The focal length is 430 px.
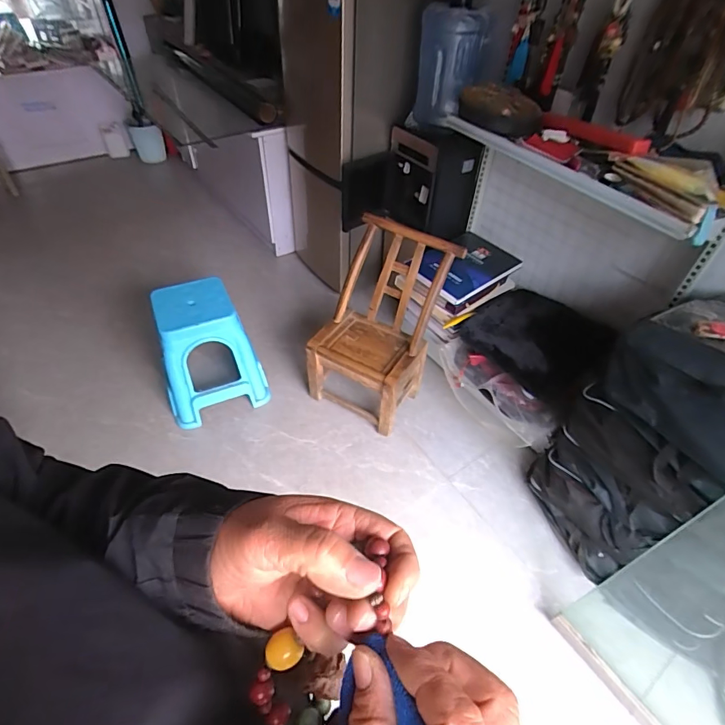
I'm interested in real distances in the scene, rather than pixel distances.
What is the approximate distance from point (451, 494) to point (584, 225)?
3.752 feet

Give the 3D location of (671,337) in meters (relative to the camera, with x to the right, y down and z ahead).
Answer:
(0.780, -0.062, 1.097)

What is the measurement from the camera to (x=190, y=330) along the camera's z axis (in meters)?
1.56

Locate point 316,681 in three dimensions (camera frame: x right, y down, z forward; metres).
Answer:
(-0.030, 0.211, 0.287)

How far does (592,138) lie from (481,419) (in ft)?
3.35

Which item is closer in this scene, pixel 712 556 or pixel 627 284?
pixel 712 556

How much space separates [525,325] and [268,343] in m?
1.27

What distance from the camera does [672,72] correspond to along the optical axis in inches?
42.37

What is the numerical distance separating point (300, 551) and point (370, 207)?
6.621 ft

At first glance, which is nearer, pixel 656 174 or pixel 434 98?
pixel 656 174

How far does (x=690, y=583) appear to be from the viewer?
3.882ft

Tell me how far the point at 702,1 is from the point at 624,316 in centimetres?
88.3

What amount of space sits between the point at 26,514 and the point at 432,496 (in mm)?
1619

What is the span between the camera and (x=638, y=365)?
3.661 feet

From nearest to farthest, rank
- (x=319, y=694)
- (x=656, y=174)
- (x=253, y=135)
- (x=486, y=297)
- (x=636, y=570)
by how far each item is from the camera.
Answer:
(x=319, y=694) < (x=656, y=174) < (x=636, y=570) < (x=486, y=297) < (x=253, y=135)

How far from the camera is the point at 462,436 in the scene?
5.909 ft

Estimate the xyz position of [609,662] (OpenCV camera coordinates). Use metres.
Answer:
(0.688, 0.835, 1.208)

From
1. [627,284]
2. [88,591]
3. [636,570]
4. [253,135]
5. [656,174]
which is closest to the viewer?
[88,591]

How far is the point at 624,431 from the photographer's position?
1226 mm

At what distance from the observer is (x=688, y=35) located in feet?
3.30

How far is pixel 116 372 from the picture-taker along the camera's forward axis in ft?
6.86

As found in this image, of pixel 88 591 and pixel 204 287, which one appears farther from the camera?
pixel 204 287

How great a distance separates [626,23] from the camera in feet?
3.68
